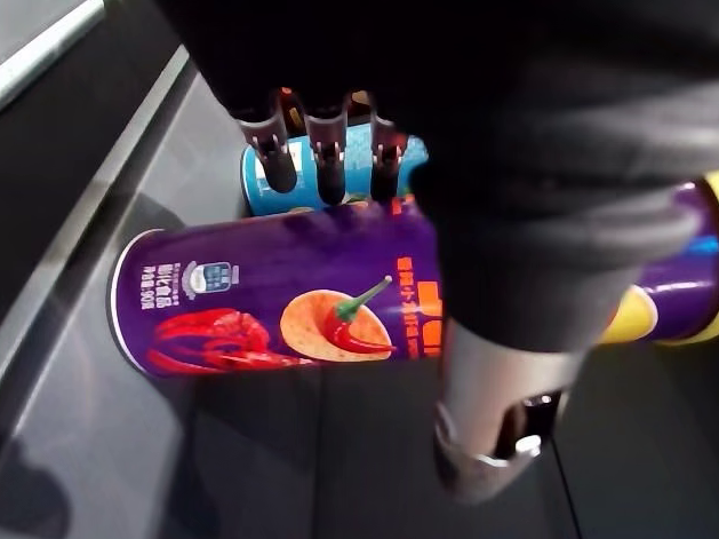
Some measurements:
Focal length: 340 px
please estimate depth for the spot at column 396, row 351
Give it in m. Somewhere near 0.127 meters.
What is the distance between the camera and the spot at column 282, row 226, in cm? Looks like 13.9 centimeters.
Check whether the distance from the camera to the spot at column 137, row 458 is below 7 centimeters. no
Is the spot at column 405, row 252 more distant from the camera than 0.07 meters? yes
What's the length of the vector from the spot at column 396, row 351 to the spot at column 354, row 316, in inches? Best guess: 0.8 inches.
